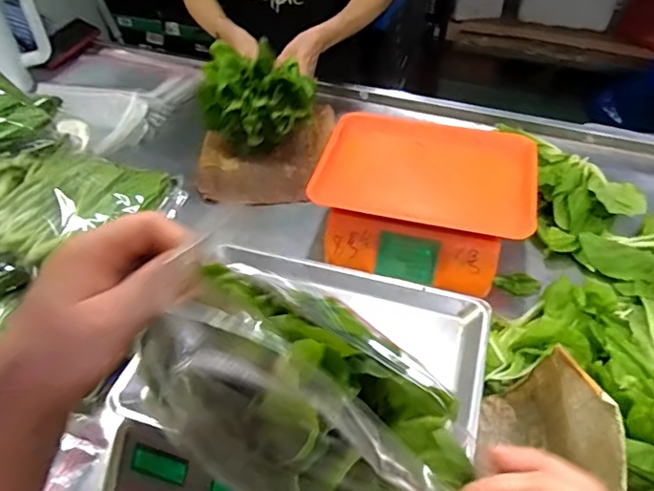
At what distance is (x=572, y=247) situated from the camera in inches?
31.23

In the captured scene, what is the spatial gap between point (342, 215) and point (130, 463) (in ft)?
1.31

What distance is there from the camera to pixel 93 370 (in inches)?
10.27

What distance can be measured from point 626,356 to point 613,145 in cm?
55.2

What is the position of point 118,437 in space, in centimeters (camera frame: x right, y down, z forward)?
(-20.6, 19.0, 53.9)

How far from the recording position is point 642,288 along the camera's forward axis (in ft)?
2.25

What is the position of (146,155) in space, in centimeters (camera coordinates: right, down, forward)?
(-34.4, -17.2, 103.8)

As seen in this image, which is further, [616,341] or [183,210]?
[183,210]

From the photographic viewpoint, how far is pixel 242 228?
872 mm

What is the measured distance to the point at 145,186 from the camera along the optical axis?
680 mm

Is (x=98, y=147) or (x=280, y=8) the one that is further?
(x=280, y=8)

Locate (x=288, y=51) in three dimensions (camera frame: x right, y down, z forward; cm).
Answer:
(-7.1, -36.2, 101.5)

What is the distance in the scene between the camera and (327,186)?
0.74 meters

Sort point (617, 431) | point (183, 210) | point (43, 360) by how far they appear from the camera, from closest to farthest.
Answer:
point (43, 360) < point (617, 431) < point (183, 210)

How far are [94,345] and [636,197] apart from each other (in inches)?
33.55

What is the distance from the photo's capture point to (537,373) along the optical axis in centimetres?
57.3

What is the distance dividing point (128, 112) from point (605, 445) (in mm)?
978

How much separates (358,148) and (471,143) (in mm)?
171

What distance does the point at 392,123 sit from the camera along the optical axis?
0.87m

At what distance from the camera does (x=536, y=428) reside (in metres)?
0.56

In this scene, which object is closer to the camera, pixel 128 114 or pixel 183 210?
pixel 183 210

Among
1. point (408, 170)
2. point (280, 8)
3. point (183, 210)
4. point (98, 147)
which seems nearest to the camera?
point (408, 170)

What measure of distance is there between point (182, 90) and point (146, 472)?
84.7 cm
